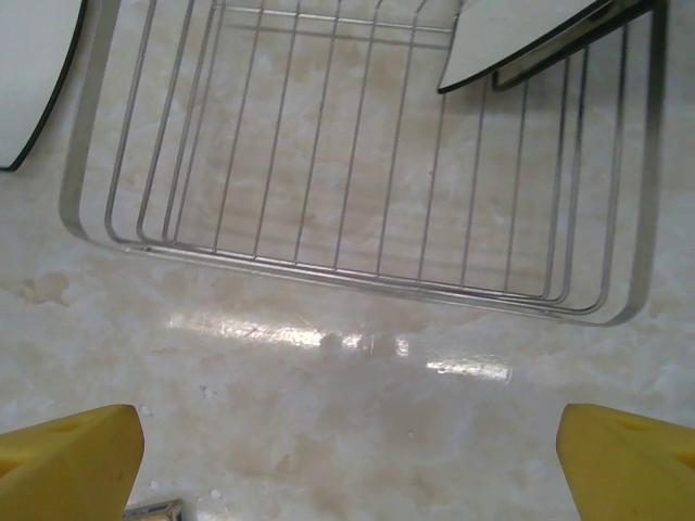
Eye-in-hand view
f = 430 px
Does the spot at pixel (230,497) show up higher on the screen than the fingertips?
No.
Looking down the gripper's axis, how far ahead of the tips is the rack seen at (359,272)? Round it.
About 22 cm along the axis.
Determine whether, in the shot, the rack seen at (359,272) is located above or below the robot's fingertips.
In the shot, the rack seen at (359,272) is above the robot's fingertips.
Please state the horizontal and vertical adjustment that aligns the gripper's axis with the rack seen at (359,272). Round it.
The gripper should go 1 cm to the right and 8 cm down.
